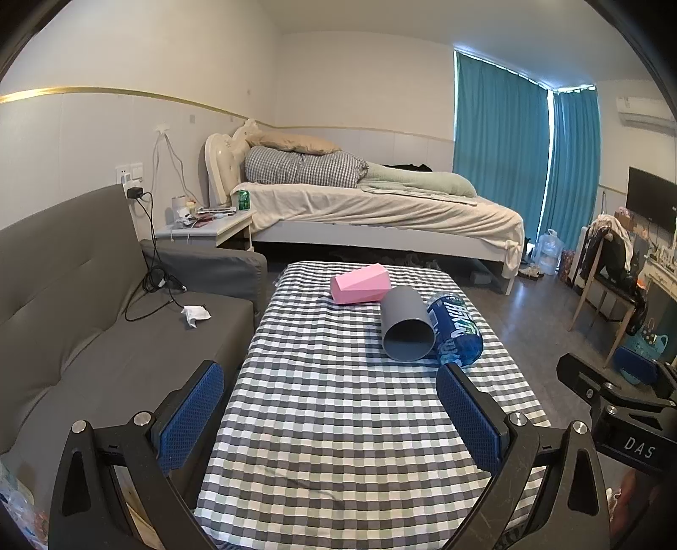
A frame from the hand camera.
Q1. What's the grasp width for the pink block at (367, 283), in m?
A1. 0.058 m.

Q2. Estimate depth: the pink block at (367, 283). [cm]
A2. 44.4 cm.

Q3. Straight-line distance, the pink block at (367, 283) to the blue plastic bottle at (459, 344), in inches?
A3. 7.7 in.

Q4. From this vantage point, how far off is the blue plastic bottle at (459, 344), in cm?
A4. 29.3 cm.

